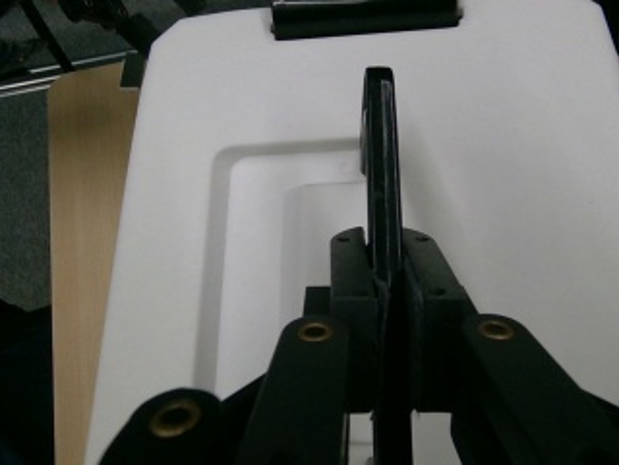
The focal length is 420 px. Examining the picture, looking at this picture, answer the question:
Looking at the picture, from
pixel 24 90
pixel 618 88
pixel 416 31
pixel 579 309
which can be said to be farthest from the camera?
pixel 24 90

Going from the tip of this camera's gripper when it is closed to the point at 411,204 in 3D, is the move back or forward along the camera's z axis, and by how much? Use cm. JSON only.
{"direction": "forward", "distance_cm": 1.9}

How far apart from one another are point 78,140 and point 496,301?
0.445 metres

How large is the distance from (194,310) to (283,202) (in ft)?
0.153

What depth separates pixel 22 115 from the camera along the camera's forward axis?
1266 mm

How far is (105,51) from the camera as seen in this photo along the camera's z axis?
1356mm

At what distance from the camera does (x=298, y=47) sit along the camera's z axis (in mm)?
164

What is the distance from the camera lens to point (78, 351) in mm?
359

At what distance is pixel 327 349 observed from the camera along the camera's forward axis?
0.065 meters

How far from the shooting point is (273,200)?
5.88 inches

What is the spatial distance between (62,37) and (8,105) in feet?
0.934

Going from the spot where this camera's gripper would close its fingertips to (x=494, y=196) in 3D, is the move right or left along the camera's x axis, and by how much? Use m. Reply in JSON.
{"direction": "right", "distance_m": 0.038}

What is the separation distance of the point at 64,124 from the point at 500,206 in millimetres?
456

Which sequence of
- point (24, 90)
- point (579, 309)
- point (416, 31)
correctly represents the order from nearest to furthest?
point (579, 309) < point (416, 31) < point (24, 90)

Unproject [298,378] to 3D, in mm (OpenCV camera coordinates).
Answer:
(-1, 20, 59)

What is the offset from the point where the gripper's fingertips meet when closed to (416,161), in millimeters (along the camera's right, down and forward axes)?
(17, -30, 24)

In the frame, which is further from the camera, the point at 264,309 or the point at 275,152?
the point at 275,152

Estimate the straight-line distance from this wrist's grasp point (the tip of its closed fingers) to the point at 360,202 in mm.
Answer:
31

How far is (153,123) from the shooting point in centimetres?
16.5

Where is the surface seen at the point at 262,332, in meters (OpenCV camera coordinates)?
(-0.014, 0.030, 0.129)

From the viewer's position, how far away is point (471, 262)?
11.7cm

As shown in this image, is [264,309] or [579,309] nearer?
[579,309]

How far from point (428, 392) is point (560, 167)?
8.8cm

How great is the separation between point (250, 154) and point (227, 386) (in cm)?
8.1

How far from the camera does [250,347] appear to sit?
0.128m

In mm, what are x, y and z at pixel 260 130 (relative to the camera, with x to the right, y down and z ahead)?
(-17, -37, 154)

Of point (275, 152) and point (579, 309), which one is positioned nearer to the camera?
point (579, 309)
